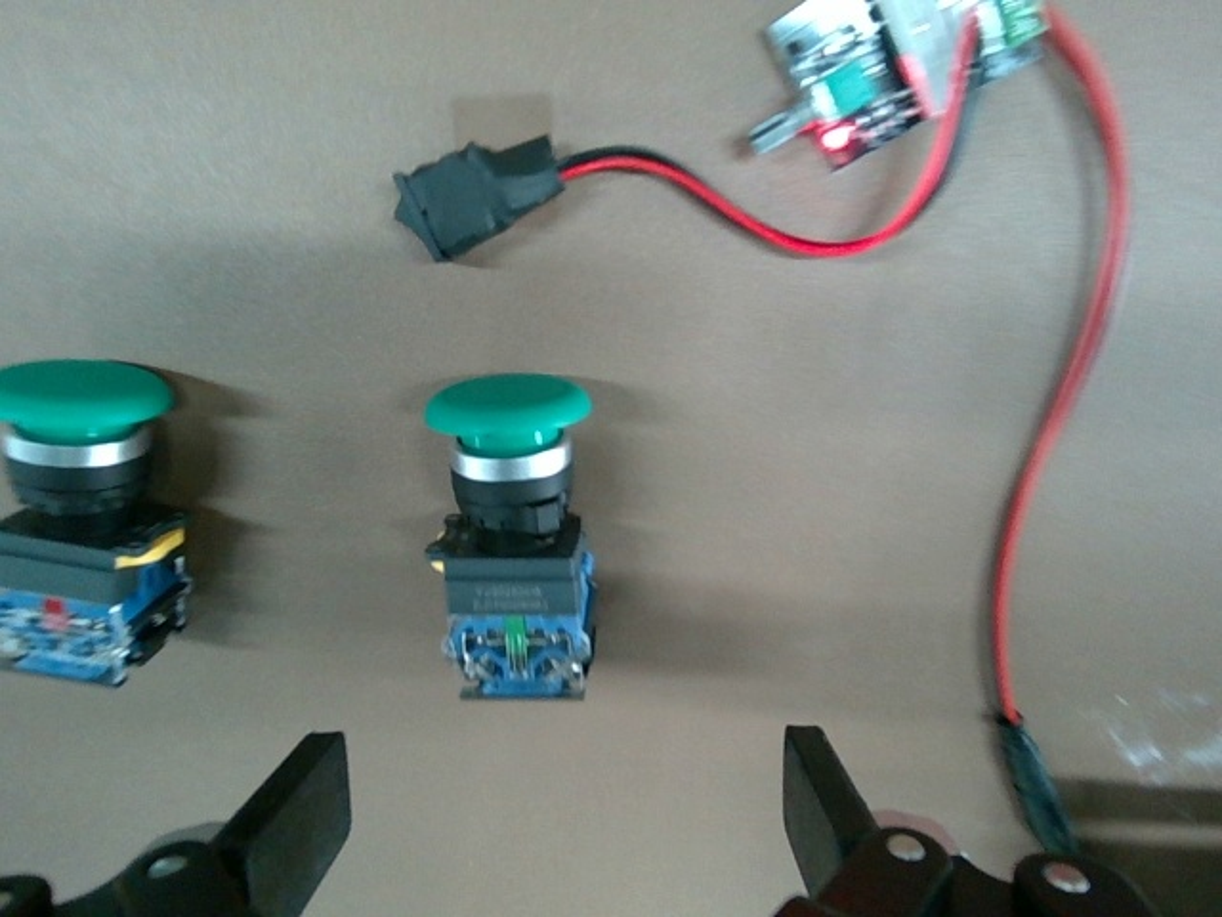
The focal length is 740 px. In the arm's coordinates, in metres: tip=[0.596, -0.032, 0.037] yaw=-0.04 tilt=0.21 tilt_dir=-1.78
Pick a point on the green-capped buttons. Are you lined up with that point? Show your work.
Green-capped buttons: pixel (506, 543)
Going straight down, the gripper lands at: (579, 683)
Offset right in the image ≈ -0.017 m
Offset up in the image ≈ 0.037 m
Image right, in the arm's axes = (cos(yaw), sin(yaw)) = (cos(-0.04), sin(-0.04)) = (0.999, -0.040)
Image up, in the arm's axes = (-sin(yaw), cos(yaw)) = (0.040, 0.999)
Move = offset right * image right + offset up * image up = -0.017 * (0.999, -0.040) + 0.037 * (0.040, 0.999) = (-0.016, 0.038) m
Target = tip + move = (0.596, -0.032) + (-0.016, 0.038) = (0.580, 0.006) m
Distance to move = sqrt((-0.016)^2 + 0.038^2) = 0.041 m
Lined up (within 0.02 m)? 0.041 >= 0.02, so no
